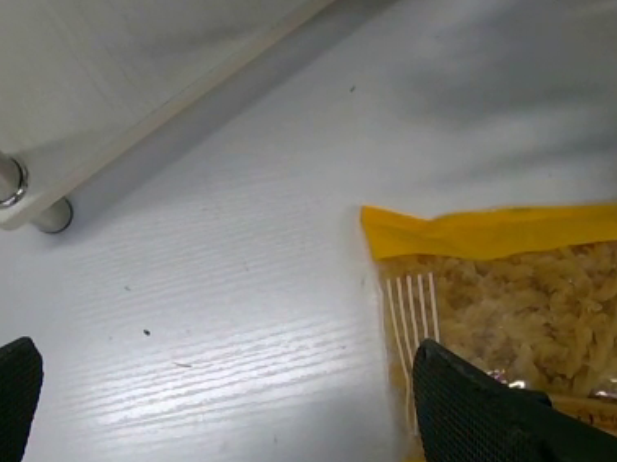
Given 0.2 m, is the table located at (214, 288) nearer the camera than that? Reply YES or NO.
NO

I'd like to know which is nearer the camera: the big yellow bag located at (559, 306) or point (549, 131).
big yellow bag located at (559, 306)

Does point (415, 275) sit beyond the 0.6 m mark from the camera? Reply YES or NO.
NO

